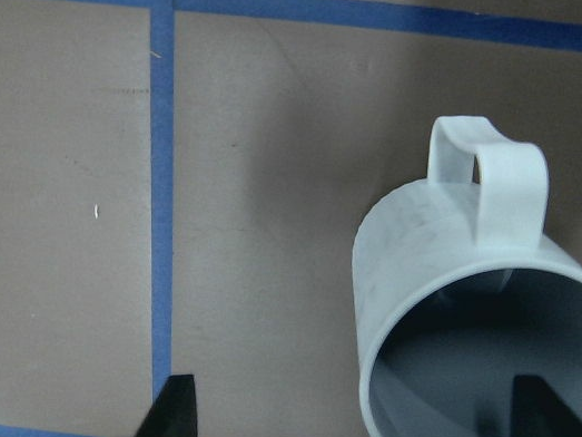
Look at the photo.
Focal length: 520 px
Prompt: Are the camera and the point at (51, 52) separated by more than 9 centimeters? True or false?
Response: True

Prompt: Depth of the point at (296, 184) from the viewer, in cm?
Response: 23.4 centimeters

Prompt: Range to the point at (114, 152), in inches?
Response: 9.2 inches

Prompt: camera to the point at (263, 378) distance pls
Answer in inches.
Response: 10.8 inches

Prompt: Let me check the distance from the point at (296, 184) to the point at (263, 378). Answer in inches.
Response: 4.3 inches

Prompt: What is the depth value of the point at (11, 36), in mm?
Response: 218 millimeters

